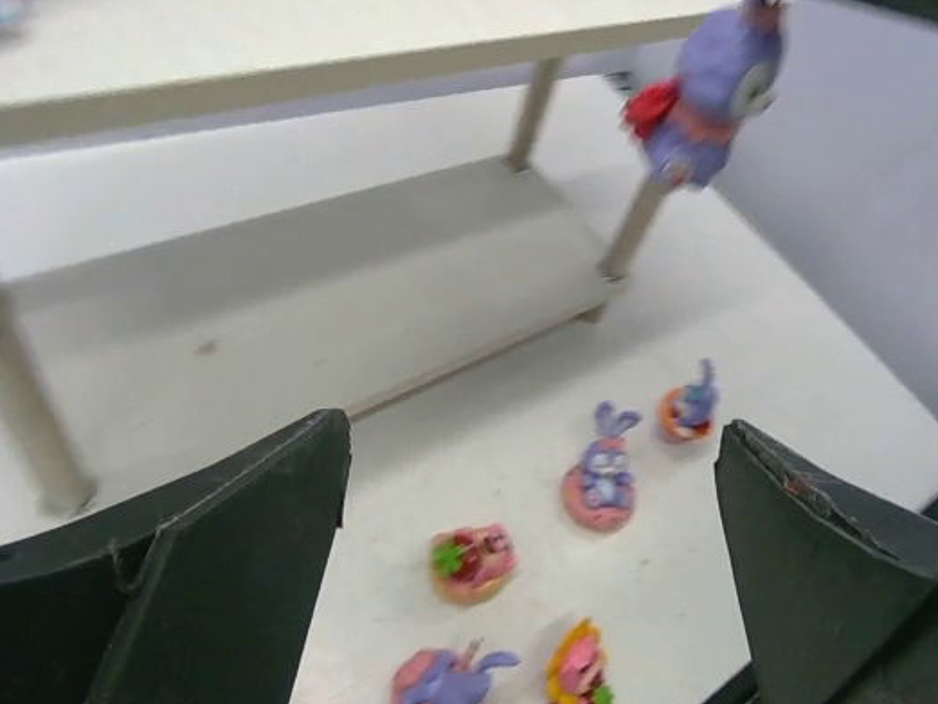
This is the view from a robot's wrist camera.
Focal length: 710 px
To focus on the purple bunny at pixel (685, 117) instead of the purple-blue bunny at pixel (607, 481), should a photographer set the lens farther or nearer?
nearer

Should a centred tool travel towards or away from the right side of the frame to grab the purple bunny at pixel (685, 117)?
towards

